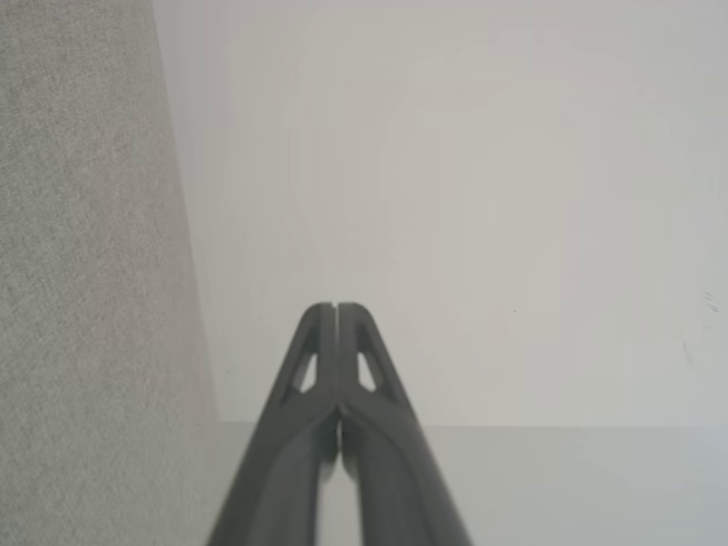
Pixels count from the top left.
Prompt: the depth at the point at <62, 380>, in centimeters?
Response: Estimated at 23.6cm.

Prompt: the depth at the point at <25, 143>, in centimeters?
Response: Estimated at 20.9cm.

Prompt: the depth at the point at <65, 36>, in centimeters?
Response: Estimated at 23.8cm.

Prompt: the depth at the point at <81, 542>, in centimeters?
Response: Estimated at 25.1cm.

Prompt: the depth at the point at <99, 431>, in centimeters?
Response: Estimated at 26.5cm.

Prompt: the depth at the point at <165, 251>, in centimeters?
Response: Estimated at 35.2cm.

